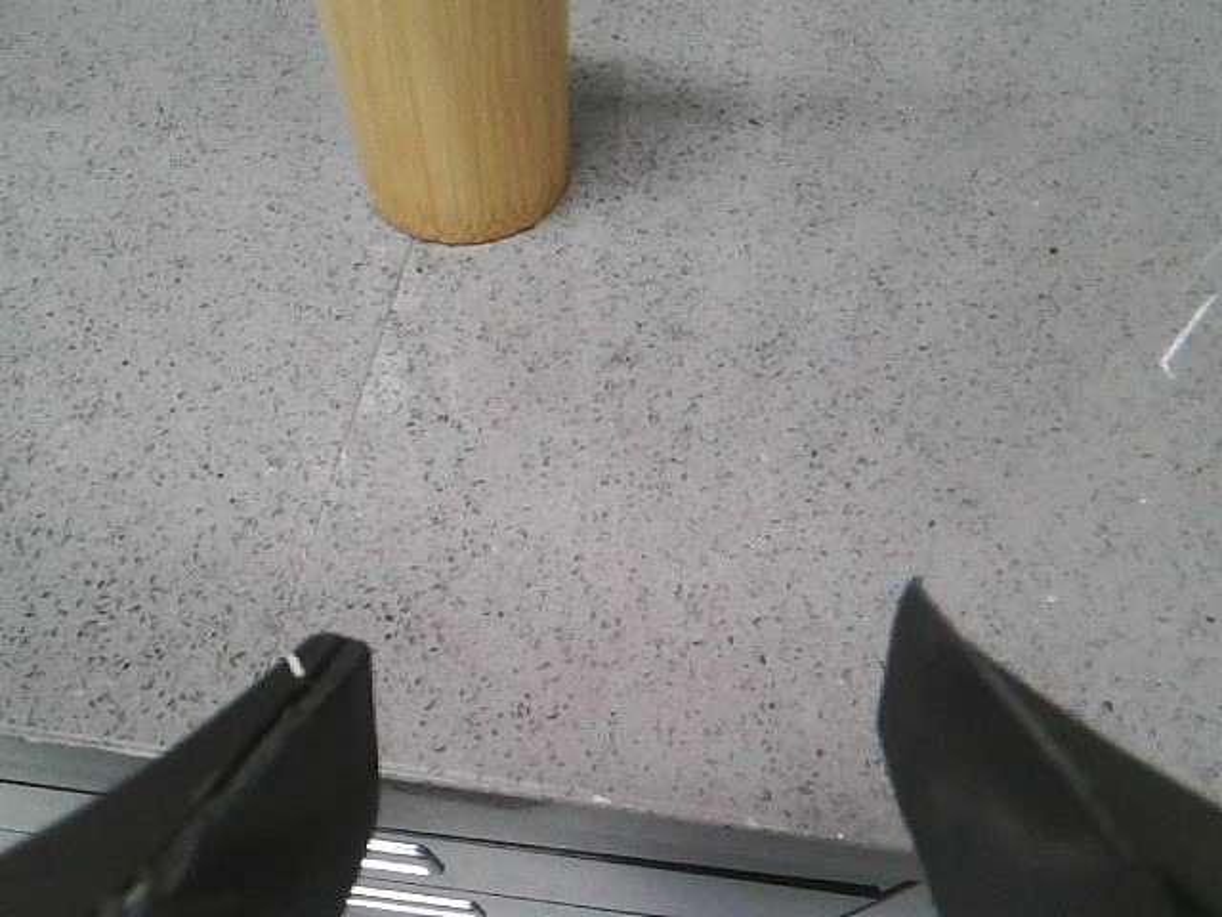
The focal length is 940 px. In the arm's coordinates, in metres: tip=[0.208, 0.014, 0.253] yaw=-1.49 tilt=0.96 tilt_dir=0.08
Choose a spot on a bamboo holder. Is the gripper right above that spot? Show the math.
Bamboo holder: pixel (451, 85)
Going straight down, the gripper lands at: (631, 893)
Error right in the picture ≈ -0.050 m
Error up in the picture ≈ 0.215 m
Picture right, in the arm's axes = (cos(yaw), sin(yaw)) = (cos(-1.49), sin(-1.49)) = (0.081, -0.997)
Picture up, in the arm's axes = (-sin(yaw), cos(yaw)) = (0.997, 0.081)
Move = error right * picture right + error up * picture up = -0.050 * (0.081, -0.997) + 0.215 * (0.997, 0.081) = (0.210, 0.067) m
Goal = tip + move = (0.208, 0.014) + (0.210, 0.067) = (0.418, 0.081) m
Length of the move = sqrt(0.210^2 + 0.067^2) = 0.220 m
Lined up (within 0.02 m)? 0.220 >= 0.02, so no
